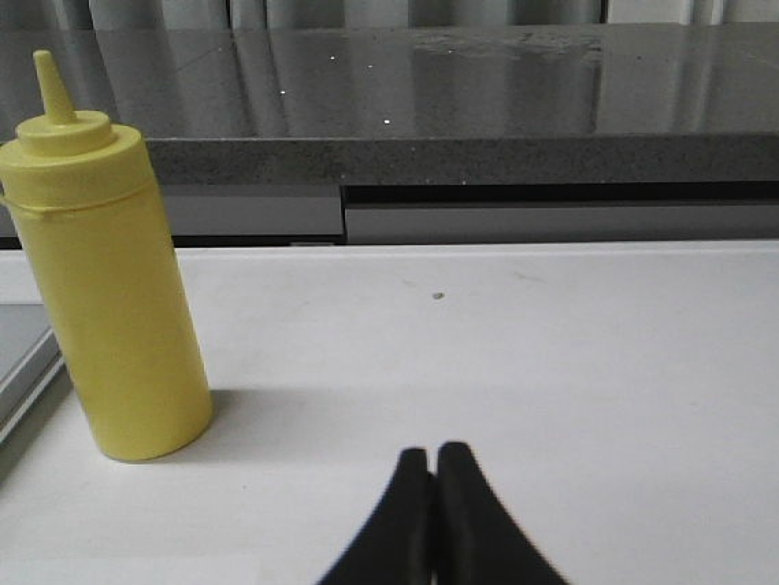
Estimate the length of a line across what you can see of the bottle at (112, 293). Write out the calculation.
Real size: about 19.7 cm
Endpoints: (35, 52), (164, 453)
Size in the image = sqrt((164 - 35)^2 + (453 - 52)^2) = 421 px
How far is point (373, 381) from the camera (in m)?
0.416
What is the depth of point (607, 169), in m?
0.541
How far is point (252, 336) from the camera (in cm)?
46.4
